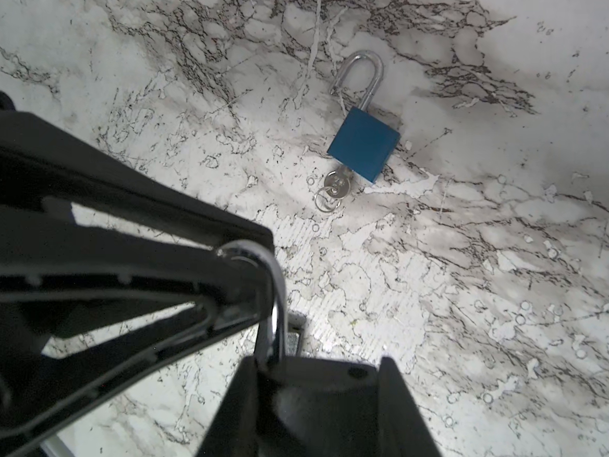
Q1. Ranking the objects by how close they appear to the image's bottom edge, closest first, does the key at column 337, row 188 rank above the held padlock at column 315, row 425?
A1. no

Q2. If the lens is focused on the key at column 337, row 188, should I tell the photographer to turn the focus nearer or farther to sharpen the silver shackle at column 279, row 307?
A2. nearer

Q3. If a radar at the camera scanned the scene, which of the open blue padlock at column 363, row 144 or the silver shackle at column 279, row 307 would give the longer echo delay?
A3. the open blue padlock

